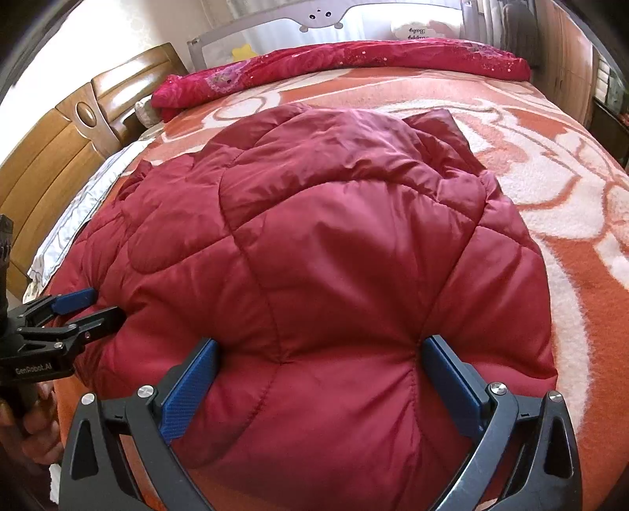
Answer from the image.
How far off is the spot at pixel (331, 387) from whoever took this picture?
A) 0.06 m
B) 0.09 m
B
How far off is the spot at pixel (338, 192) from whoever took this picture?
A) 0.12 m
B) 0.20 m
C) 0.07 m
A
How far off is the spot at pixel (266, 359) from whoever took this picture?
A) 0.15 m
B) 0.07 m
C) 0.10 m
C
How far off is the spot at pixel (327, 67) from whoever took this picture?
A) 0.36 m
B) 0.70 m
B
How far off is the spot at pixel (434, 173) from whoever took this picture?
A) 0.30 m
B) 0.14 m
B
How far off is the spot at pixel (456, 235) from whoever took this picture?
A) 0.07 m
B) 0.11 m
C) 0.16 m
B
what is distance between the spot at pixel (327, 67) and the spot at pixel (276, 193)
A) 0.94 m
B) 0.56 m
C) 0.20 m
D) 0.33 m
A
